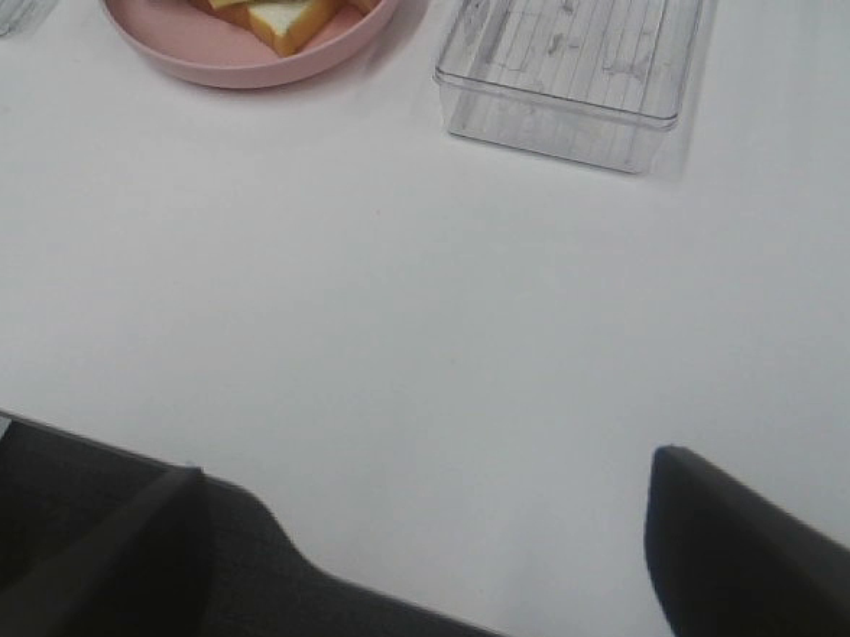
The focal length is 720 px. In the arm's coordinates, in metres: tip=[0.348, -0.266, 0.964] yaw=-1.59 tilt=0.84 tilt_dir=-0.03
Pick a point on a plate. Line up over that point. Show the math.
Plate: at (190, 44)
Spot straight below the gripper: (401, 625)
Error right in the image ≈ -0.137 m
Error up in the image ≈ 0.348 m
Image right, in the arm's axes = (cos(yaw), sin(yaw)) = (cos(-1.59), sin(-1.59)) = (-0.019, -1.000)
Image up, in the arm's axes = (-sin(yaw), cos(yaw)) = (1.000, -0.019)
Move = error right × image right + error up × image up = -0.137 × (-0.019, -1.000) + 0.348 × (1.000, -0.019) = (0.351, 0.130) m
New position = tip + move = (0.348, -0.266) + (0.351, 0.130) = (0.699, -0.136) m
Length of the move = √(0.351² + 0.130²) = 0.374 m
Already lined up (within 0.02 m)? 0.374 ≥ 0.02, so no
